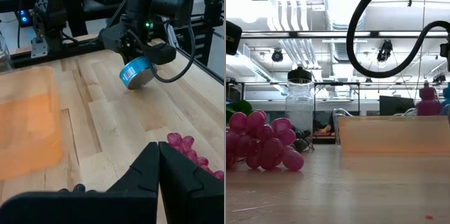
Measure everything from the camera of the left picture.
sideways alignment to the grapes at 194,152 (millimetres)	right by 66
